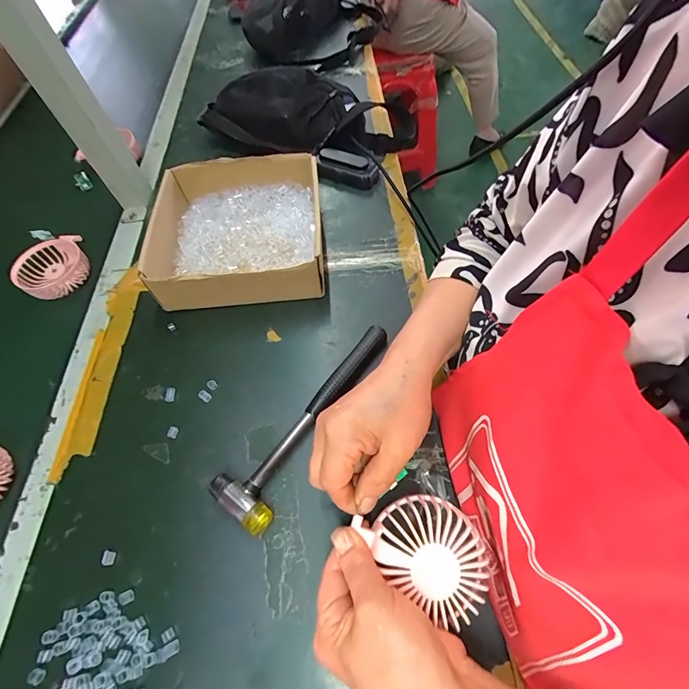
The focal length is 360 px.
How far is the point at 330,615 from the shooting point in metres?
0.236

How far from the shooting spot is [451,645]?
0.755ft

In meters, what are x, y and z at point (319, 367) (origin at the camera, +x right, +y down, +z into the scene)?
(-0.028, 0.026, 0.404)

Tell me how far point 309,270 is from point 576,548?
333 millimetres

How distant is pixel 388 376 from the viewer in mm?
275

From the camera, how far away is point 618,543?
16.6cm

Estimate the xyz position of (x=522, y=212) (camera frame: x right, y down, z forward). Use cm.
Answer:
(14.9, -11.0, 30.1)

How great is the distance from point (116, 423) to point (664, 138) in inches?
18.83

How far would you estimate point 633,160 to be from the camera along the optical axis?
0.193 m

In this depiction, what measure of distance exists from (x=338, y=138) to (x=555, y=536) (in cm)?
58.0

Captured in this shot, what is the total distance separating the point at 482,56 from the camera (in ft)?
4.232

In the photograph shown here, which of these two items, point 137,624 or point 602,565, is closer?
point 602,565

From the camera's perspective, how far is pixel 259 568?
12.24 inches

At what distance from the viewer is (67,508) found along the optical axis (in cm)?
33.5

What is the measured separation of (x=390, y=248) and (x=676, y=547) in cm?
40.9

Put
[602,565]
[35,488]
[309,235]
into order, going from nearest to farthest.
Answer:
[602,565] < [35,488] < [309,235]

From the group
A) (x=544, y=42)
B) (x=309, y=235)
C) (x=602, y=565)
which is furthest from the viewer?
(x=544, y=42)

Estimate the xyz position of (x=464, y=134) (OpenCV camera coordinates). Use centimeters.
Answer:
(62.6, -109.9, 189.3)

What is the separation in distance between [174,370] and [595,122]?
426 mm

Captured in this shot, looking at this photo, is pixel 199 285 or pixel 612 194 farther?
pixel 199 285

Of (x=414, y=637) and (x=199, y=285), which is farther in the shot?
(x=199, y=285)

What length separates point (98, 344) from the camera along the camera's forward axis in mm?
427

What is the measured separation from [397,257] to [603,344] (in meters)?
0.317
